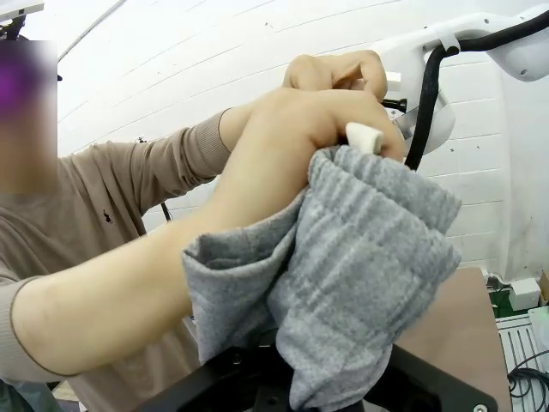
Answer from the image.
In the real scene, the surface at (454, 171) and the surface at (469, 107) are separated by 0.4 meters, point to point.
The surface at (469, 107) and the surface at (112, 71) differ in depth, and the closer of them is the surface at (469, 107).
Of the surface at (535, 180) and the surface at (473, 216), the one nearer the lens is the surface at (535, 180).
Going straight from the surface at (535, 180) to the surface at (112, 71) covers 2.8 meters.
